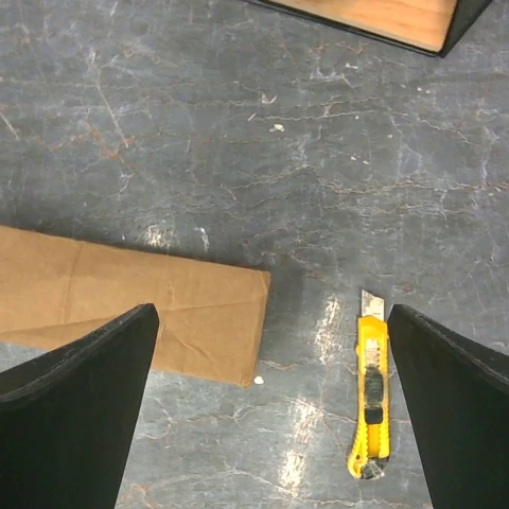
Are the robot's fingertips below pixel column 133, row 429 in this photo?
no
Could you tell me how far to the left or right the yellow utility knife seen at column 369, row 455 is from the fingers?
right: 7.5 centimeters
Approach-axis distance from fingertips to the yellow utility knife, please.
0.9 centimeters
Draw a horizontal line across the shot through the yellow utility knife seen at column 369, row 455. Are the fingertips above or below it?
above
